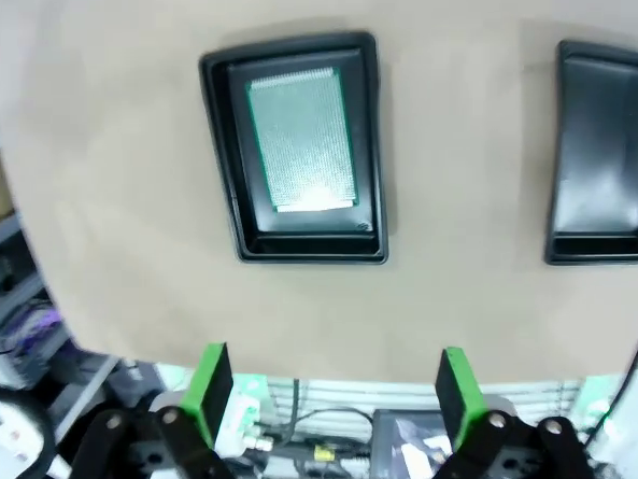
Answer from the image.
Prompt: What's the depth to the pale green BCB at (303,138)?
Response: 319 millimeters from the camera.

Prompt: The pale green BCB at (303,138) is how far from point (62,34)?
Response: 296 millimeters or so.

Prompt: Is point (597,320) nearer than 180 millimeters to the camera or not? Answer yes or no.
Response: no

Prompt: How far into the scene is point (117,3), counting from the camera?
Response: Around 284 millimeters.

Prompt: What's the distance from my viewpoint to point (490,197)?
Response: 311 millimeters, roughly.

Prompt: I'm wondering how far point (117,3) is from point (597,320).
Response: approx 595 millimeters

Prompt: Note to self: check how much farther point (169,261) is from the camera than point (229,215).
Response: 74 millimeters more distance.

